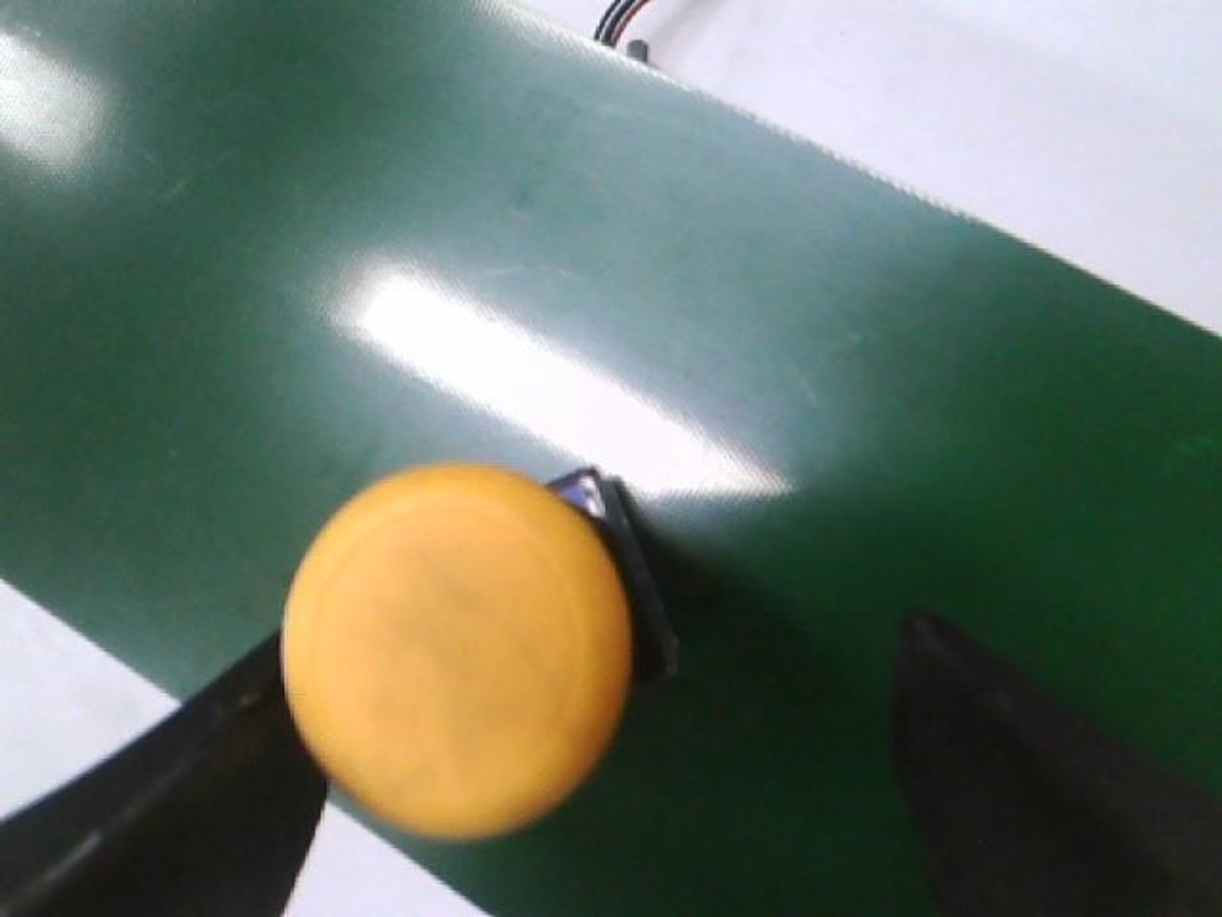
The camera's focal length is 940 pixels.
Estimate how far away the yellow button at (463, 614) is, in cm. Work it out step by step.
True span ~ 3.4 cm
Edges: (414, 469), (533, 820)
Apparent span = sqrt((533 - 414)**2 + (820 - 469)**2) = 371 px
Distance from the camera = focal length * true span / apparent span = 940 * 3.4 / 371 = 8.6 cm
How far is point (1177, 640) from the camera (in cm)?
15.6
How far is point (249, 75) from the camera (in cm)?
19.1
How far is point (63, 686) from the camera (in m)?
0.262
